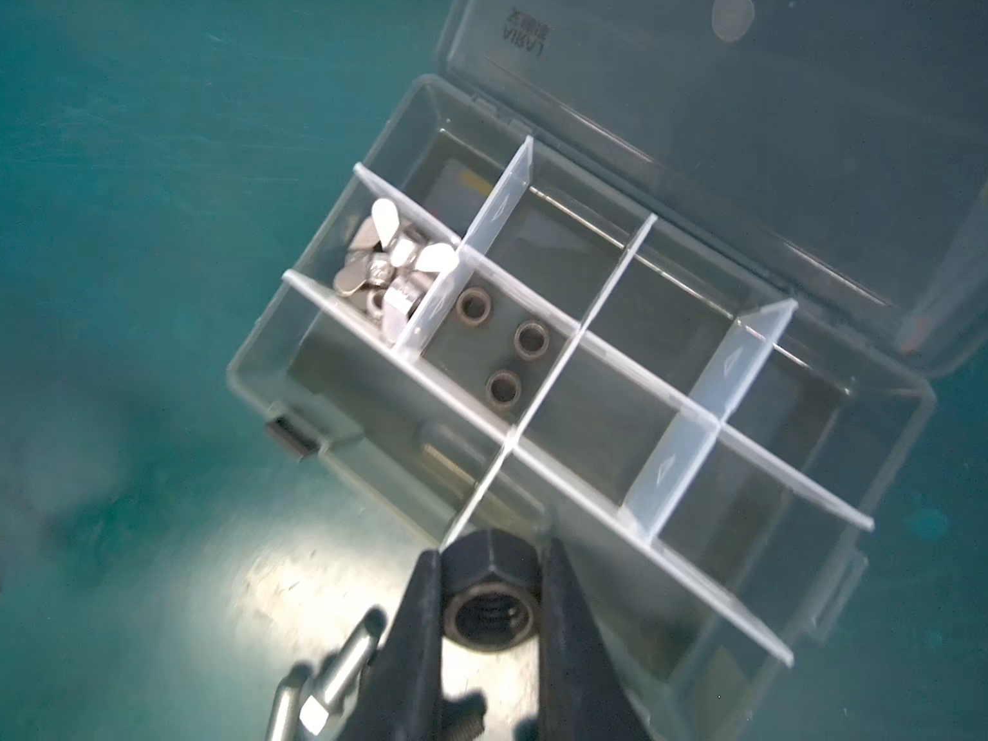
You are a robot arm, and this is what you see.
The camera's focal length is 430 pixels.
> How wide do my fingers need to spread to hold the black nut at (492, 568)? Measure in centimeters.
1.8 cm
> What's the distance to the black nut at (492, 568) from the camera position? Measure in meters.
0.081 m
